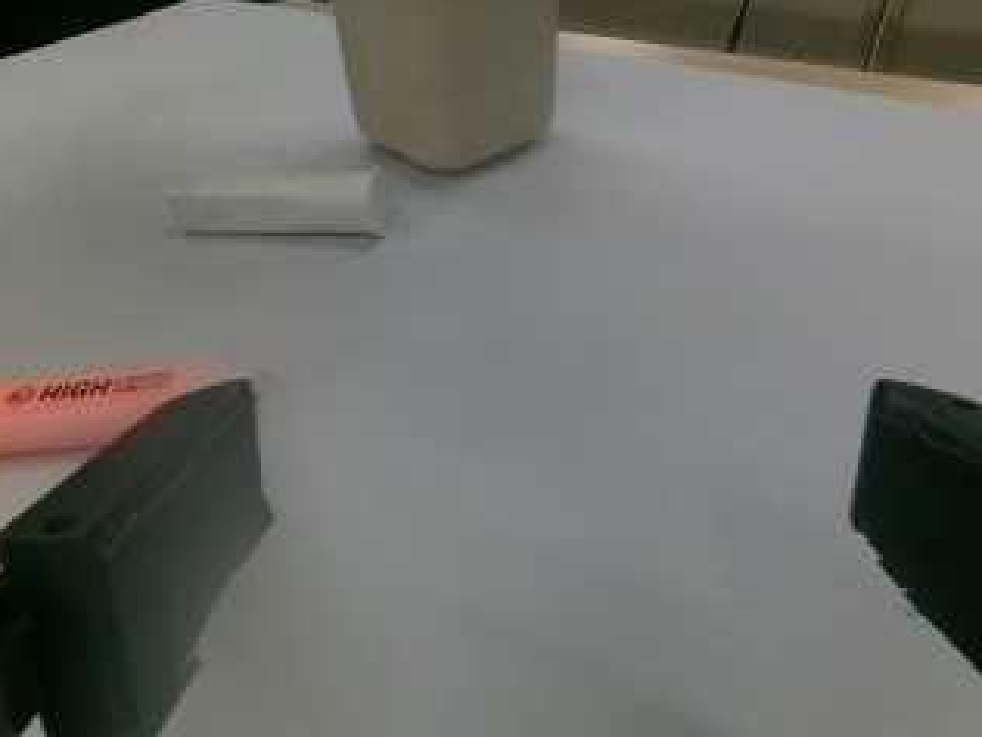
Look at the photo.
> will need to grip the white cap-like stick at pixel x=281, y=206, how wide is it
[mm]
Around 24 millimetres across.
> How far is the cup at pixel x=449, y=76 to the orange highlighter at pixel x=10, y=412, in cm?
Close to 19.7 centimetres.
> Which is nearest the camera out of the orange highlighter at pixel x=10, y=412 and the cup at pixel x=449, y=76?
Should be the orange highlighter.
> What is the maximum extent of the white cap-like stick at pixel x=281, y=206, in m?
Around 0.092 metres long.
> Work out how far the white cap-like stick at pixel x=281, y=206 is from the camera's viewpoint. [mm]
About 275 millimetres.
